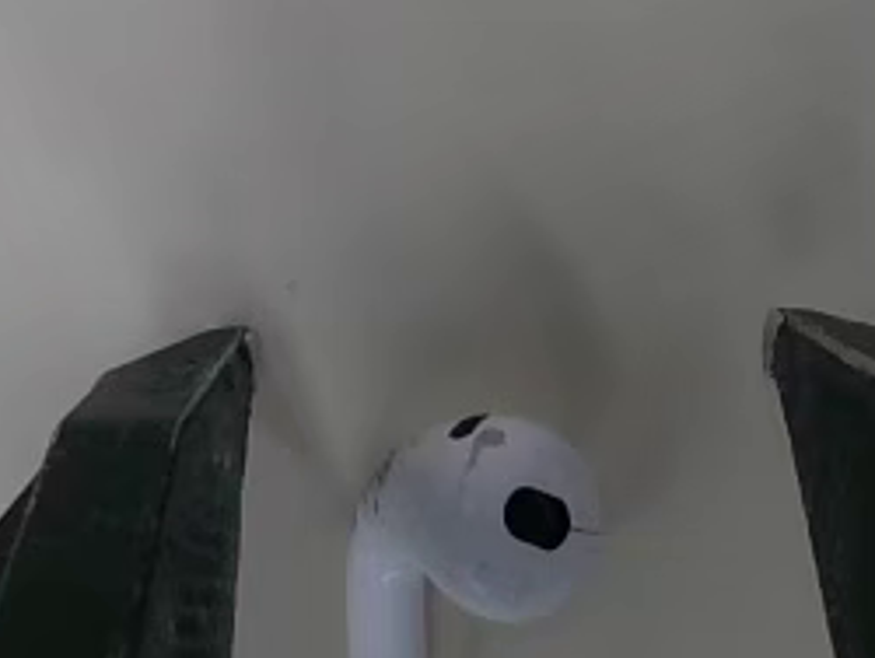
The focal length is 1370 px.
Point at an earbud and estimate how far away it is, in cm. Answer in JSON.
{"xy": [467, 558], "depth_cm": 9.5}
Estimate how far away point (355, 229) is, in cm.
10.2
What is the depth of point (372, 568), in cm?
10.4
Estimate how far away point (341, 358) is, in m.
0.105
